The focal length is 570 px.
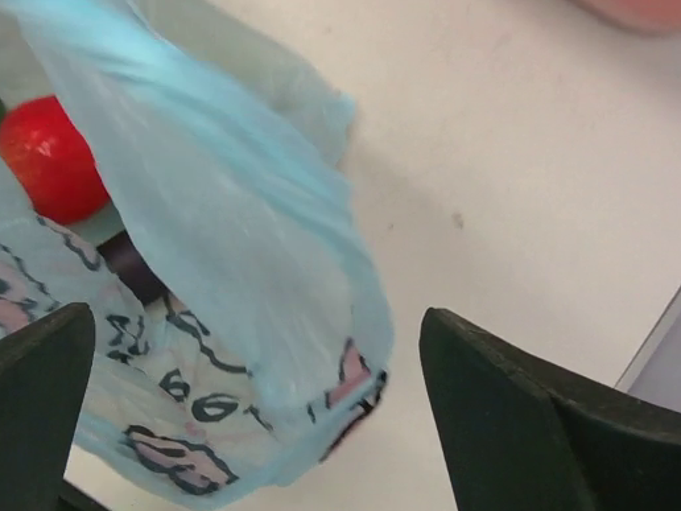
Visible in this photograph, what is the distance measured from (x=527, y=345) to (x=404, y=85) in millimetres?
220

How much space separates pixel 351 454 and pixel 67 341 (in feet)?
1.106

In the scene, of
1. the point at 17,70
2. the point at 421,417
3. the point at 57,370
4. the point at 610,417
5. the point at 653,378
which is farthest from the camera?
the point at 653,378

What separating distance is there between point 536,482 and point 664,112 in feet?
1.584

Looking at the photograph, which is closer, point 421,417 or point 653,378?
point 421,417

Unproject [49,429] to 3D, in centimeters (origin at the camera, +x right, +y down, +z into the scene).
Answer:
(-6.0, 3.6, 11.1)

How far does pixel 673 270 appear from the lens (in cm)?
49.3

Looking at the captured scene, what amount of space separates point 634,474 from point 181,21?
0.408 metres

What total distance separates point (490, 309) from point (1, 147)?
357 millimetres

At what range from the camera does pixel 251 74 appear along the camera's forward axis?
1.344ft

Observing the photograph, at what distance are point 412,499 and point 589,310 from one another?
0.201 m

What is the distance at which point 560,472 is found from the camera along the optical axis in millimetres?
85

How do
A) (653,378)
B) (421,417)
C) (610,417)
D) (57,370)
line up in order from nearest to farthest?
(610,417) → (57,370) → (421,417) → (653,378)

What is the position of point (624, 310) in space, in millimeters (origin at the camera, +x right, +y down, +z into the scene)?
(222, 44, 482)

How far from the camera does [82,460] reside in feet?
1.242

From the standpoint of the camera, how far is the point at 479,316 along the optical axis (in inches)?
17.81

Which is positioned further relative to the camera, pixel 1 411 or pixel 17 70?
pixel 17 70

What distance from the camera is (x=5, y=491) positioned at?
0.092 meters

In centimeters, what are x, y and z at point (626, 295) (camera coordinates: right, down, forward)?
(22.3, 3.1, 48.3)

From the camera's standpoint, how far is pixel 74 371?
0.413ft

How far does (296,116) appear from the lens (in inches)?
16.41

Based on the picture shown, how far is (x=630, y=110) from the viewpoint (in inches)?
19.04

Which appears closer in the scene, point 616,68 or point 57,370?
point 57,370
